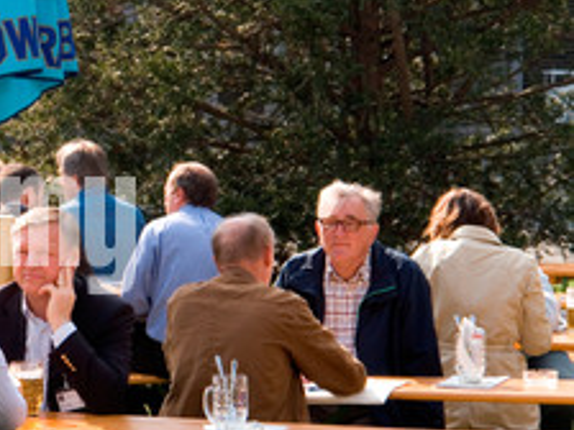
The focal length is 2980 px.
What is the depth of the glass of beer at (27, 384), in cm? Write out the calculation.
Endpoints: (14, 362), (38, 413)
True span: about 19.6 cm
Span in pixels = sqrt((38 - 14)^2 + (413 - 362)^2) = 56 px
Distance from the camera = focal length * true span / span in pixels = 2980 * 19.6 / 56 = 1043.0 cm
